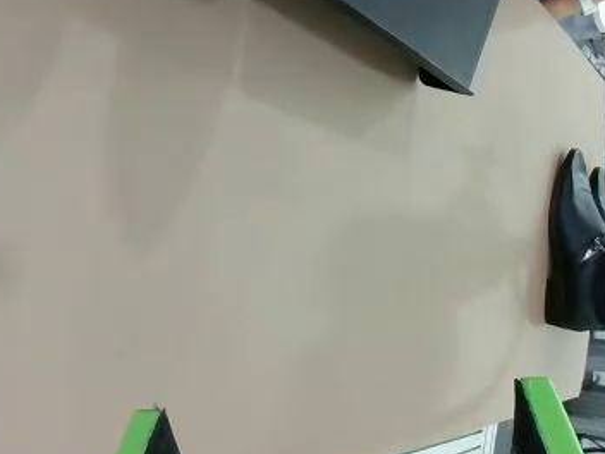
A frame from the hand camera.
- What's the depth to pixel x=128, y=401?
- ~36.8 cm
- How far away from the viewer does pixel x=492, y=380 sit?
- ~75.1 cm
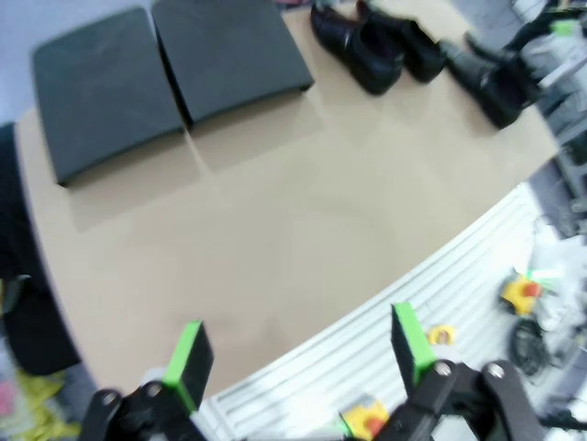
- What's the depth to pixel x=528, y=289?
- ~64.6 cm
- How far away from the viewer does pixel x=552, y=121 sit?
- ~194.1 cm
